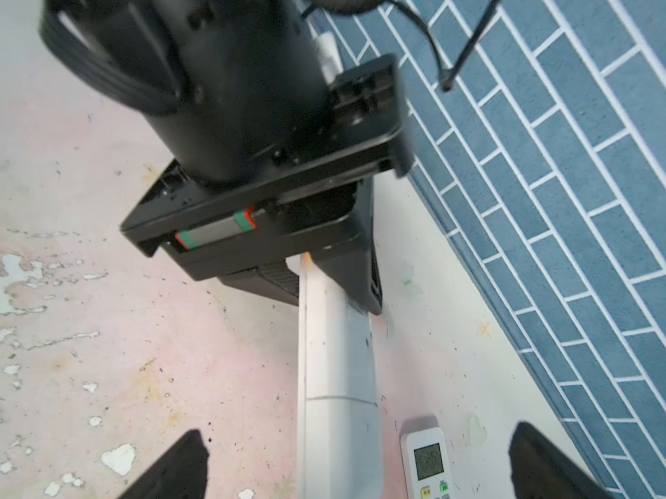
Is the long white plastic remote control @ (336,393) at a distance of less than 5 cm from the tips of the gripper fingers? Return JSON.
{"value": true}
